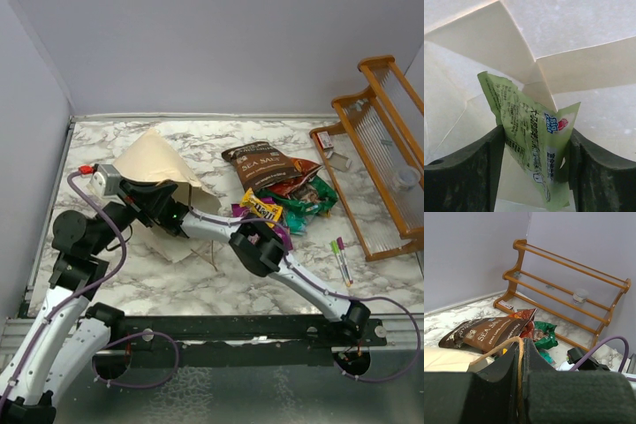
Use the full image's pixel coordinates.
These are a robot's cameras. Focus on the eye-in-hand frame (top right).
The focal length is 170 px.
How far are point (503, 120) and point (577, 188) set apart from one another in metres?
0.071

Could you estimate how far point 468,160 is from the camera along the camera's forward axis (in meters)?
0.078

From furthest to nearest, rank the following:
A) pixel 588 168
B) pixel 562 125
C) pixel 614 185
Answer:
pixel 562 125 > pixel 588 168 > pixel 614 185

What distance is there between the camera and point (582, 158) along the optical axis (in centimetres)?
8.4

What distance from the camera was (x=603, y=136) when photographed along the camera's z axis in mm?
168

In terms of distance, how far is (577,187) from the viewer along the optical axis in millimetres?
95

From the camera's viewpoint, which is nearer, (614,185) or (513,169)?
(614,185)

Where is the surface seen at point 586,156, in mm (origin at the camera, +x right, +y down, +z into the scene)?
(26, 24, 80)

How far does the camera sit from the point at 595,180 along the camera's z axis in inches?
2.51

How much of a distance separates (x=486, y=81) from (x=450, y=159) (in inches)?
2.88

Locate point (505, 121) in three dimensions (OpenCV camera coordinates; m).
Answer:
(-0.018, 0.012, 0.134)

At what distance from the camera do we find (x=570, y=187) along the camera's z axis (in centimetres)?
11.9

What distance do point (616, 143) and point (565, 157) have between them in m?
0.073

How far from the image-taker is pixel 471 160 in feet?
0.263

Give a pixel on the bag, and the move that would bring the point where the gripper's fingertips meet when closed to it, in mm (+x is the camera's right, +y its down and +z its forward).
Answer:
(530, 132), offset (-3, -1, -31)

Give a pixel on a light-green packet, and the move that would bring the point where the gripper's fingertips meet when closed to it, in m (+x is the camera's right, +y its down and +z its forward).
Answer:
(532,146), offset (-0.002, 0.009, -0.028)

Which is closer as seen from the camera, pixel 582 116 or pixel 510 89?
pixel 510 89

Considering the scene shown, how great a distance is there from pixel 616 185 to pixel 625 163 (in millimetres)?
16

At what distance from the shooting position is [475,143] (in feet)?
0.345
